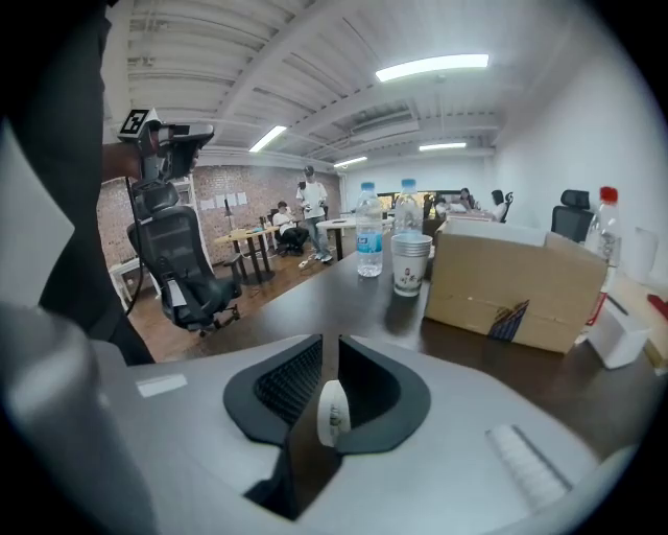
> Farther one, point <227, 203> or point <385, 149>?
Point <385, 149>
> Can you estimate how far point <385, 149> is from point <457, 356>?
5.49 meters
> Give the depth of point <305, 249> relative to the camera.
3.83 meters
